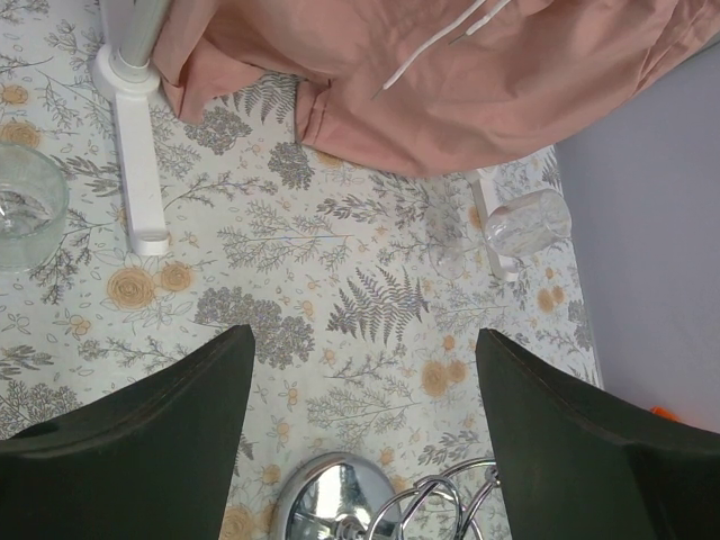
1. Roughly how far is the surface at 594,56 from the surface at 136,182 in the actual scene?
43.7 centimetres.
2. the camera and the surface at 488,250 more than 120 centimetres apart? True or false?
False.
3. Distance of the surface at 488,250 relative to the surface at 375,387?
29.6 centimetres.
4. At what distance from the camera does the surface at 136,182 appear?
45.3 centimetres.
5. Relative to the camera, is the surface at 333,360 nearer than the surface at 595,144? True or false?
True.
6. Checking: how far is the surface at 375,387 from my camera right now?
56.1 centimetres.
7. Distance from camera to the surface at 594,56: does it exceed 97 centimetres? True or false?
False.
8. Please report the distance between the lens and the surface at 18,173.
39.9 centimetres.
